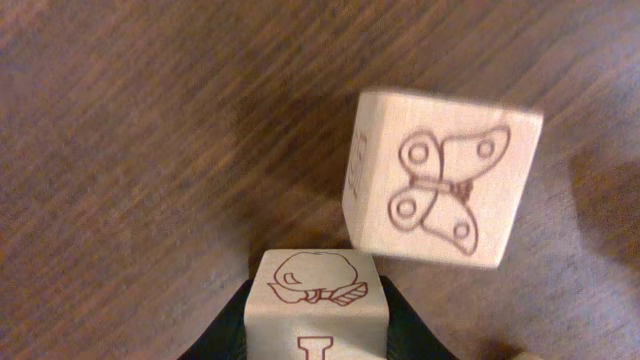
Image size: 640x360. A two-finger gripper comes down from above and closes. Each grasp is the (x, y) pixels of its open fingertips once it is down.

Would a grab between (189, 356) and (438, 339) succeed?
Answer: No

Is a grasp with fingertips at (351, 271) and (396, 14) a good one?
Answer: Yes

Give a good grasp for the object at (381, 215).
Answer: [[274, 200], [544, 124]]

